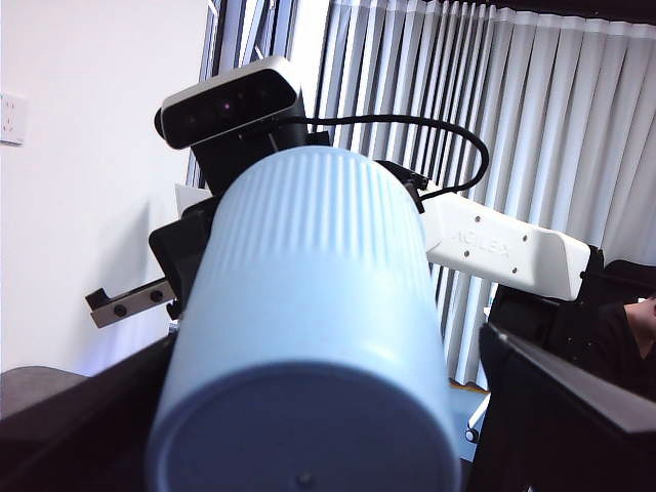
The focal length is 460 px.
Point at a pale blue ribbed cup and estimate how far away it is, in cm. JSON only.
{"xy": [305, 383], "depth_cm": 7.9}
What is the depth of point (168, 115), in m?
0.215
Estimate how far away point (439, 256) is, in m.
0.349
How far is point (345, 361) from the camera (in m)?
0.078
